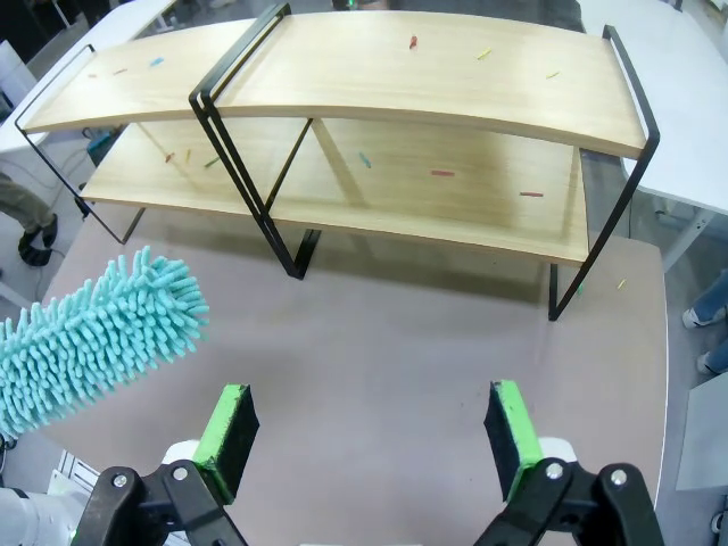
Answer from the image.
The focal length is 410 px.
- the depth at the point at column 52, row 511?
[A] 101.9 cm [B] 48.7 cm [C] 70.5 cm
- B
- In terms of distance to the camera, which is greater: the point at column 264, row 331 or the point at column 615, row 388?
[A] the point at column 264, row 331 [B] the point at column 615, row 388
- A
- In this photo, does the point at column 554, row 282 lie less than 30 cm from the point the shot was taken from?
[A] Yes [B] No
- B
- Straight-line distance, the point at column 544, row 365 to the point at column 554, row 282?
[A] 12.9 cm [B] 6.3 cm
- A
